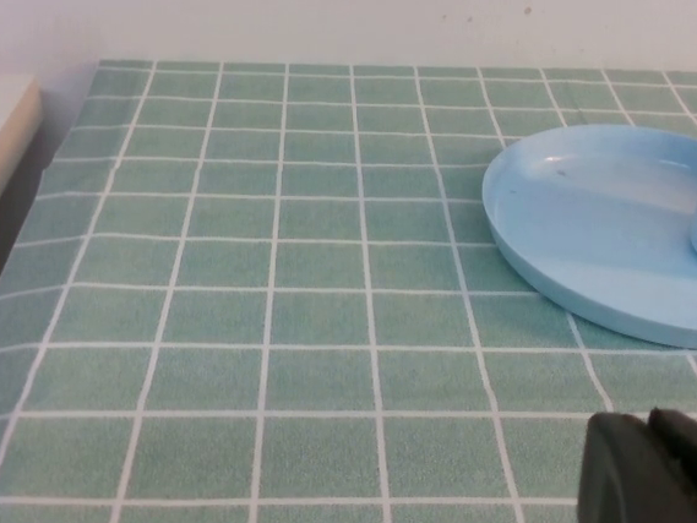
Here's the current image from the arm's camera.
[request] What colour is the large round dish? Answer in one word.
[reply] Blue
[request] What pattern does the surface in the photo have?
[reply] A grid of pale lines
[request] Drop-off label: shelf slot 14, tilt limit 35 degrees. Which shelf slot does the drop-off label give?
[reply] The label gives shelf slot 14.
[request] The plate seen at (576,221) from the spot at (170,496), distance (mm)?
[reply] 268 mm.
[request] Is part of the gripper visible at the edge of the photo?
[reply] Yes, part of a dark gripper is visible at the edge.
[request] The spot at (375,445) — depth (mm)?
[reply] 294 mm.
